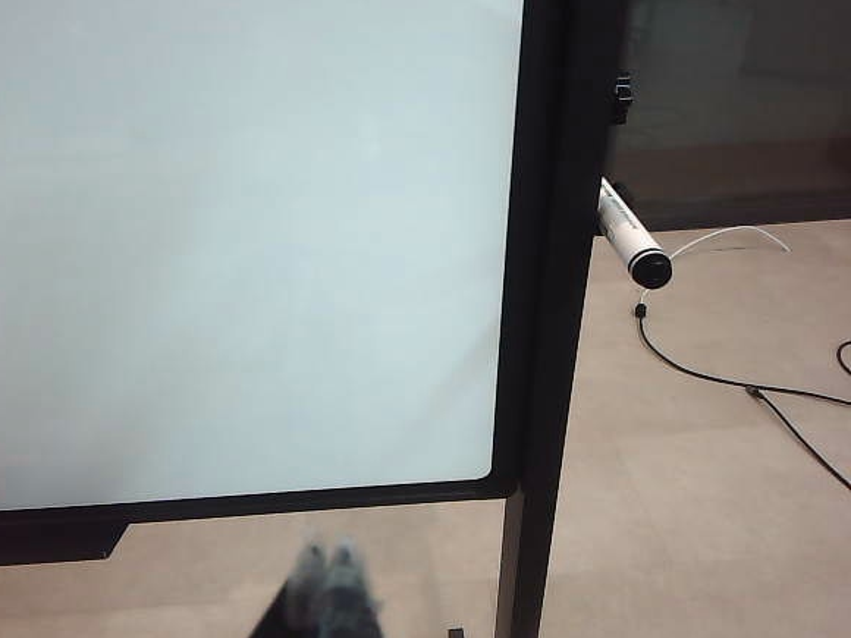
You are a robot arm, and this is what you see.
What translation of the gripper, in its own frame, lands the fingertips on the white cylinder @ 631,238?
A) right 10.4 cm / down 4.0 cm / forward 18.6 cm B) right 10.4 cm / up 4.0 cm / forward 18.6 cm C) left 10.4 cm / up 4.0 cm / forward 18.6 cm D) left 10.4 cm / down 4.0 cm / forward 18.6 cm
A
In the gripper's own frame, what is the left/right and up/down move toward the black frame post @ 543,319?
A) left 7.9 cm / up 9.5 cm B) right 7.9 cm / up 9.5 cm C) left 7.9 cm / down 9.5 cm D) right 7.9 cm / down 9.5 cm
D
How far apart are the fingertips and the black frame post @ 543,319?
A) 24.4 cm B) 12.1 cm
A
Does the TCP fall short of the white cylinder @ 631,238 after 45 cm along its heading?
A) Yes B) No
B
